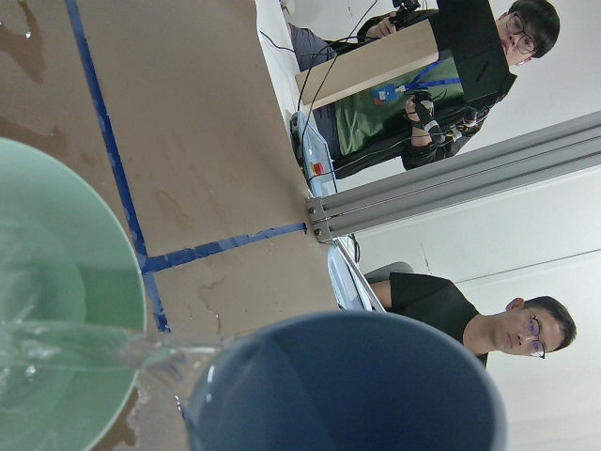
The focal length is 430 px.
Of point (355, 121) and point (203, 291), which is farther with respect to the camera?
point (355, 121)

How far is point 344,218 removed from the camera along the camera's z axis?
2.040 ft

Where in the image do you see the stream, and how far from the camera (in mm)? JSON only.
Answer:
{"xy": [84, 343], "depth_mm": 197}

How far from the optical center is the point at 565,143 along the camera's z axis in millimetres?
534

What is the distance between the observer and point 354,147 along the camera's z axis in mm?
1618

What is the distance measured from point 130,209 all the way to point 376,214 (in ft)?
1.283

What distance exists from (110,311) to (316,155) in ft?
3.097

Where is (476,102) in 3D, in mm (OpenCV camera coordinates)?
(472, -327, 1172)

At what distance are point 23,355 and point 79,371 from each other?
2.3cm

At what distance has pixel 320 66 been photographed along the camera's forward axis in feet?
4.120

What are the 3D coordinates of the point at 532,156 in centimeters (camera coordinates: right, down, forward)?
(29.0, -8.5, 54.4)

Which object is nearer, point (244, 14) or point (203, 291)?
point (203, 291)

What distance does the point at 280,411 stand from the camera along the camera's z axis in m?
0.181

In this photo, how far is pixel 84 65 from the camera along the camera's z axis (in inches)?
11.02

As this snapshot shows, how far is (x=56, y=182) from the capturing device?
0.185 meters

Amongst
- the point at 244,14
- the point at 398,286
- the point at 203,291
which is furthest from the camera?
the point at 398,286

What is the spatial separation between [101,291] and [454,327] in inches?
58.34

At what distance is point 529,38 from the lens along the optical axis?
1462mm

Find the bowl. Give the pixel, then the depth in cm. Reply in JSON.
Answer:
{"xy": [84, 272], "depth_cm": 20.5}
